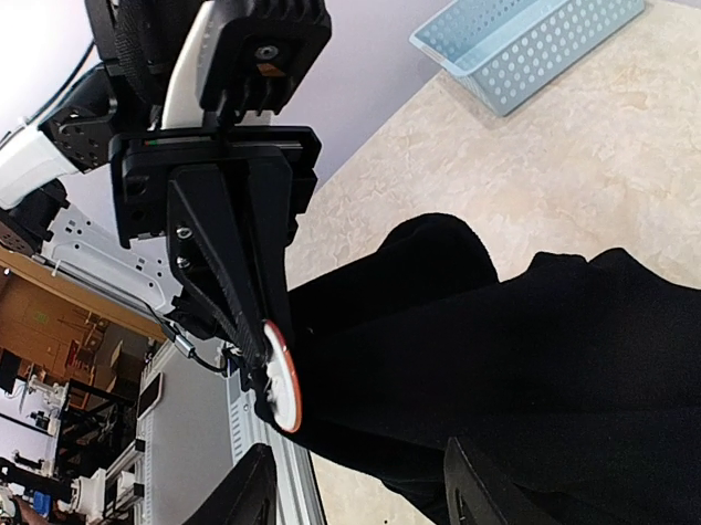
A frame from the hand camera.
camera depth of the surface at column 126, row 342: 126.4 inches
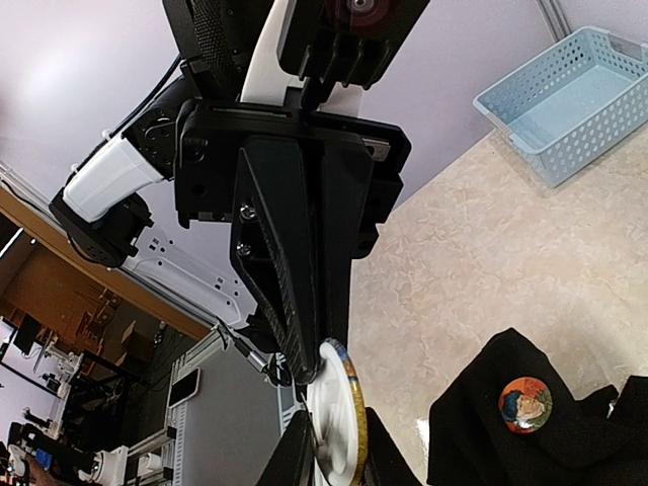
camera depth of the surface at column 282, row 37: 3.6 inches
